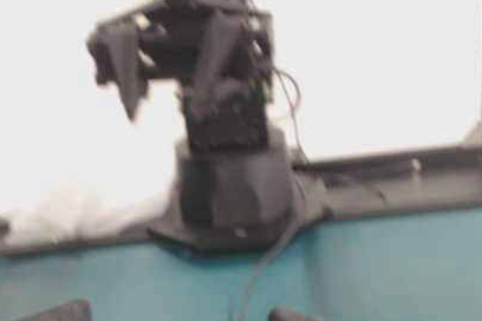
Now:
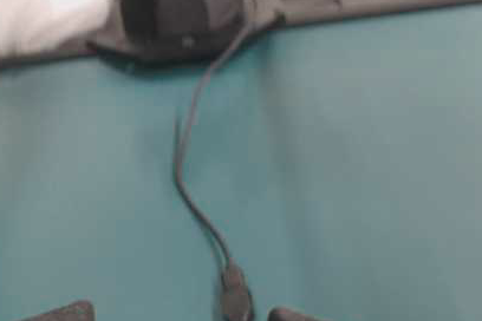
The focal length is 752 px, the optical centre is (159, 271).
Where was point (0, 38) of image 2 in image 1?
[68, 222]
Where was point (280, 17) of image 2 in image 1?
[327, 210]
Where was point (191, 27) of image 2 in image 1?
[244, 218]
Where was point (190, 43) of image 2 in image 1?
[243, 233]
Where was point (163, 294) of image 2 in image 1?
out of view
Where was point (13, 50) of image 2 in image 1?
[79, 233]
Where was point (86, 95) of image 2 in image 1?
[145, 279]
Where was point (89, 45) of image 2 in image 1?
[148, 232]
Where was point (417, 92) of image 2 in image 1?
[461, 289]
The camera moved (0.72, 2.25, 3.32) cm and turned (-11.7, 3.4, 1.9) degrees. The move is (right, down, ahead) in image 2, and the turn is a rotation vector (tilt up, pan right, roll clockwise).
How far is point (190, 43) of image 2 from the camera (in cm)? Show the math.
Match in image 1: (243, 233)
Lens distortion: small
Corrected for the turn = (243, 233) rotated by (11.7, -3.4, -1.9) degrees = (196, 74)
Shift in y = 74 - 43 = 31 px
Pixels from centre = 74 - 271 = -197 px
Depth = (focal length · move down - pixels from centre · move ahead) / shift = (752 · 2.25 - (-197) · 3.32) / 31 = (1692 - (-654.04)) / 31 = 2346.04 / 31 = 75.7 cm
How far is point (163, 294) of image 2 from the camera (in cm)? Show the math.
Match in image 1: out of view, so can't triangulate
Estimated depth ≈ 48.2 cm
